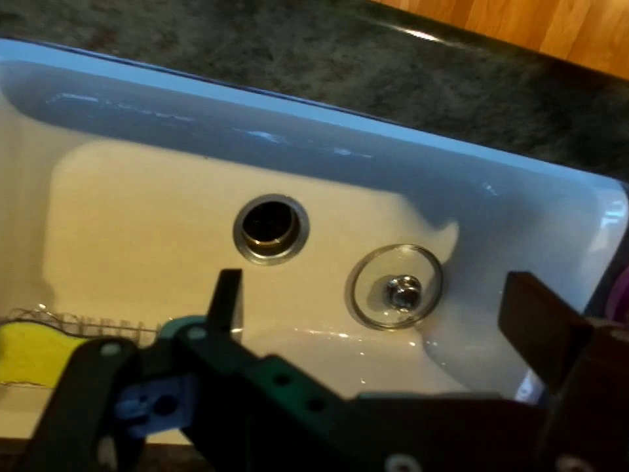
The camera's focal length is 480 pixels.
(1) Are the camera and pixel 294,217 separated by more than 40 cm? Return a boolean.
Solution: true
(2) Distance of pixel 321,212 from the lens? Tell me briefly.
Solution: It's 70.3 cm away.
(3) What is the distance between pixel 321,212 and pixel 253,242, measured point to point? Tell me briefly.
Solution: Best guess: 11.0 cm.
(4) What is the distance between pixel 383,365 and pixel 294,217, measured point to point? Tell me briefly.
Solution: 29.7 cm or so.
(5) Answer this for the image: pixel 253,242 closer to the camera than pixel 413,443? Return a boolean.
Solution: false
